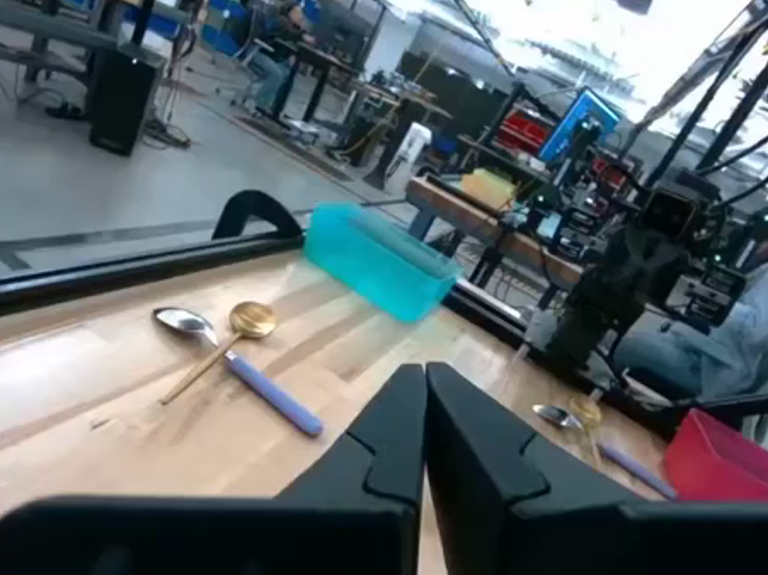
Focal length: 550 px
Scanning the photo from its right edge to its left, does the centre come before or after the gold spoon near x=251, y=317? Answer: before
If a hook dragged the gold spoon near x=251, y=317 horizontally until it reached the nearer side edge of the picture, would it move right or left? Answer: left
